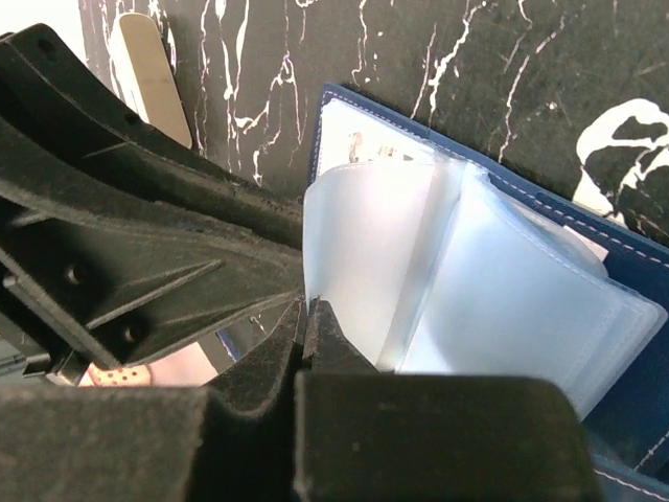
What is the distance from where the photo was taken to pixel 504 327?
12.4cm

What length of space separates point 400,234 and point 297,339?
0.068 m

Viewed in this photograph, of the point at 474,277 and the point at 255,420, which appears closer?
the point at 255,420

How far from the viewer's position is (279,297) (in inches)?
5.99

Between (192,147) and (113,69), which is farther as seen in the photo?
(113,69)

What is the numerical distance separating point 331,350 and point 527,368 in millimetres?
58

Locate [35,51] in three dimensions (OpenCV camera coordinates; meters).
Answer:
(-0.094, -0.062, 0.140)

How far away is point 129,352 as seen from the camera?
0.512 ft

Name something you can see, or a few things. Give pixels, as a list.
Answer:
- clear sleeve (353, 241)

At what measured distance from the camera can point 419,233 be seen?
151mm

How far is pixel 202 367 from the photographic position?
1.501 feet

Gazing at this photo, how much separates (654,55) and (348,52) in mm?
106

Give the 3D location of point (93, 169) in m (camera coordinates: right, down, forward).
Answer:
(-0.084, -0.028, 0.156)

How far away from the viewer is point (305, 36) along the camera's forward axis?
19.4 cm

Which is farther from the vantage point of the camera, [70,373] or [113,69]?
[113,69]

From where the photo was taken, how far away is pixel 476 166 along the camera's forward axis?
138mm

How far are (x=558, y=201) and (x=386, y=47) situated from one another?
81 millimetres

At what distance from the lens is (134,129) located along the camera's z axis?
0.515 feet
